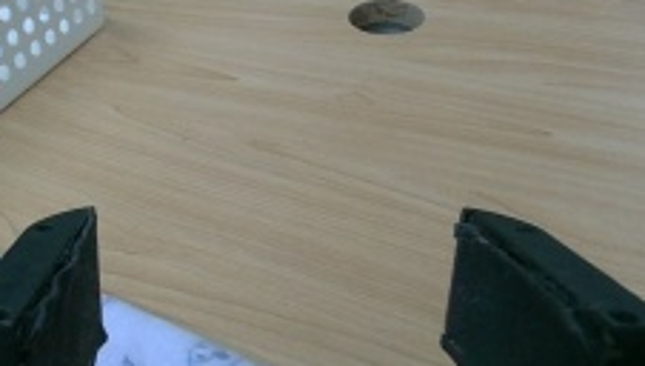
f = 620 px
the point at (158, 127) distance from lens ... 34.0 centimeters.
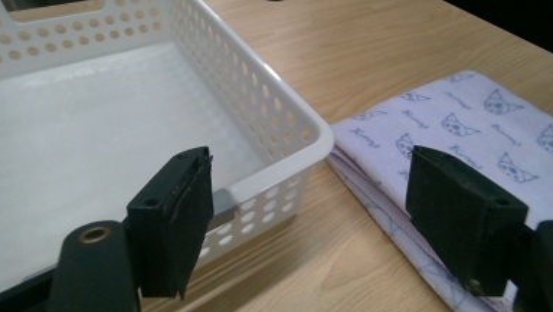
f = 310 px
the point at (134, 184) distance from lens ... 23.2 centimeters.
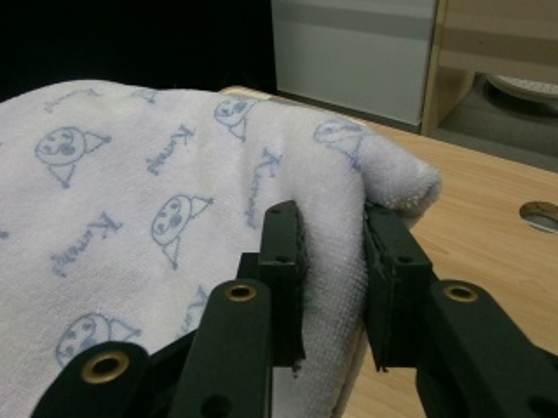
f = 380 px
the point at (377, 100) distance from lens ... 151.9 centimeters.
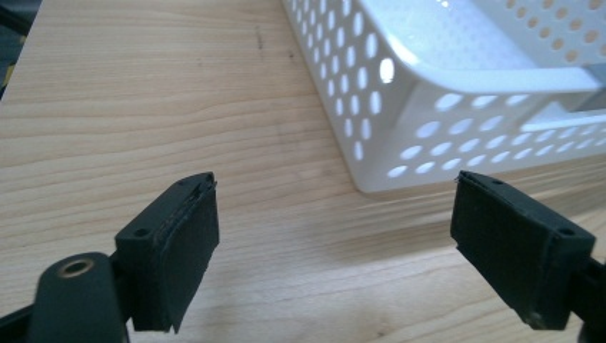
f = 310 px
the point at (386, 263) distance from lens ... 14.2 centimeters.
